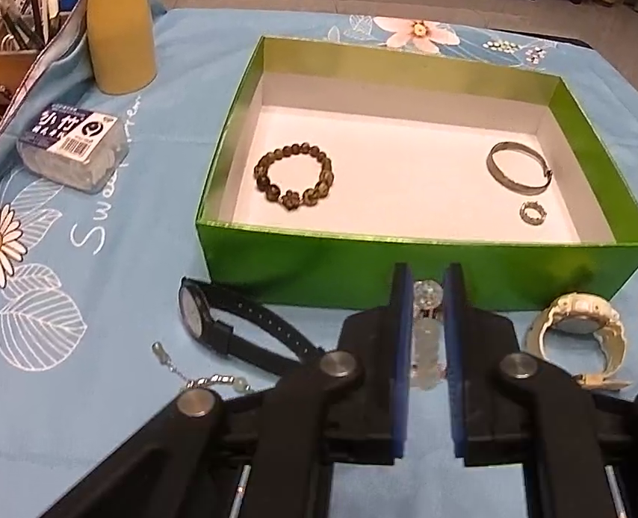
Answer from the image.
<question>Measure the straight-line distance from the spot at pixel (89,2) to the spot at pixel (242,413). Answer in cm.</question>
<answer>41.0 cm</answer>
<question>Measure the straight-line distance from the spot at pixel (632,103) to the spot at pixel (633,279). Answer in cm.</question>
<answer>31.9 cm</answer>
<question>Measure the straight-line distance from the spot at pixel (198,27) to the spot at pixel (388,398). Answer in cm.</question>
<answer>52.1 cm</answer>
<question>What's farther from the viewpoint: the spot at pixel (388,398) or the spot at pixel (370,34)?</question>
<answer>The spot at pixel (370,34)</answer>
